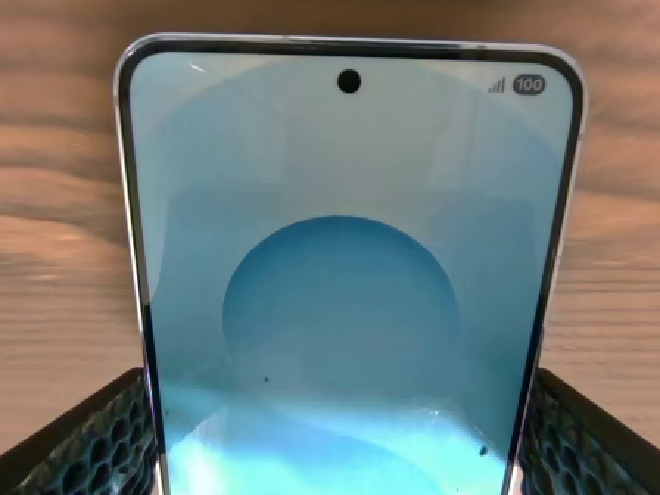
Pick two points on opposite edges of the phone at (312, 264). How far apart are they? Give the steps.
True span ≈ 7.1 cm
Edges: (133, 264), (556, 264)
Span in the image = 556 - 133 = 423 px
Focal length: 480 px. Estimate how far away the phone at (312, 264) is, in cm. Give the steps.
Depth = focal length × true span / span in the image = 480 × 7.1 / 423 = 8.1 cm
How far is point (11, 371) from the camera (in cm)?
12.3
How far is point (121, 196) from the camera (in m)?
0.112
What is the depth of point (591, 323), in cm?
12.0
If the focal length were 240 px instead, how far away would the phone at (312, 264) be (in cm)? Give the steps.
Depth = focal length × true span / span in the image = 240 × 7.1 / 423 = 4.0 cm
